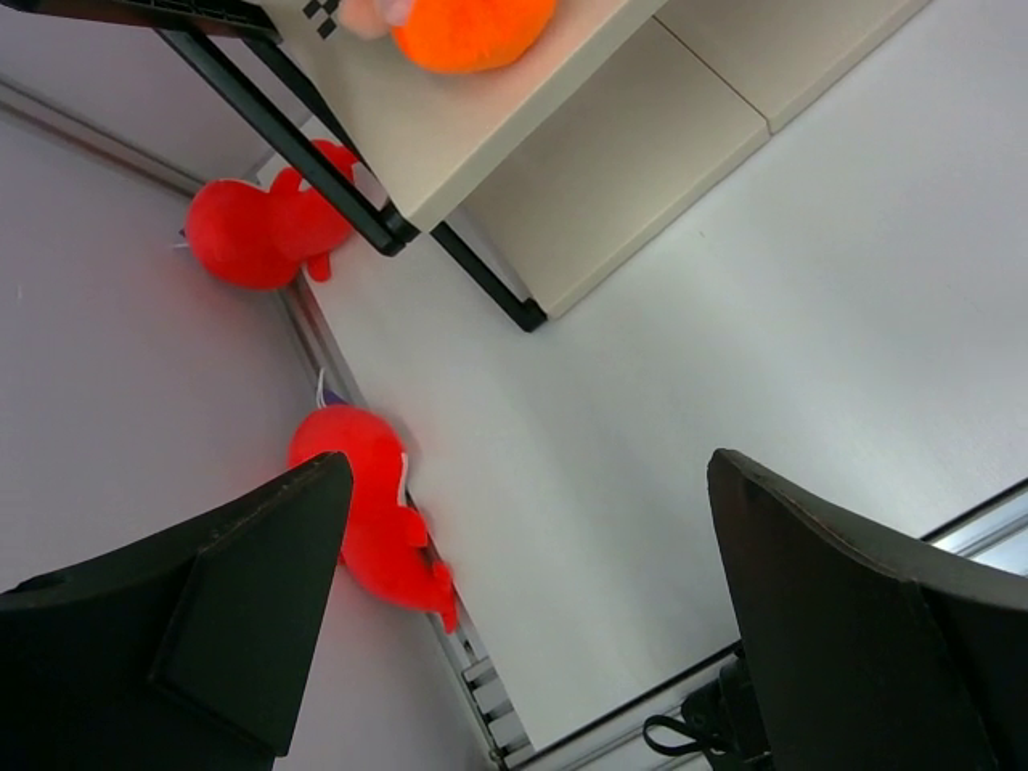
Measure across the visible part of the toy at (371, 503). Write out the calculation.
Physical span ≈ 20.3 cm
Endpoints: (322, 409), (428, 611)
Span in the image = √((428 - 322)² + (611 - 409)²) = 228 px
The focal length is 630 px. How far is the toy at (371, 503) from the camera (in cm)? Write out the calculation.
Distance = focal length × physical span / span in the image = 630 × 20.3 / 228 = 56.1 cm
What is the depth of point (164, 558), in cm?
8.4
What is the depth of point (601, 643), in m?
0.497
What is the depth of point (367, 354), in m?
0.645
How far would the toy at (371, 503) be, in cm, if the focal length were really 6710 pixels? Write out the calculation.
Distance = focal length × physical span / span in the image = 6710 × 20.3 / 228 = 597.4 cm
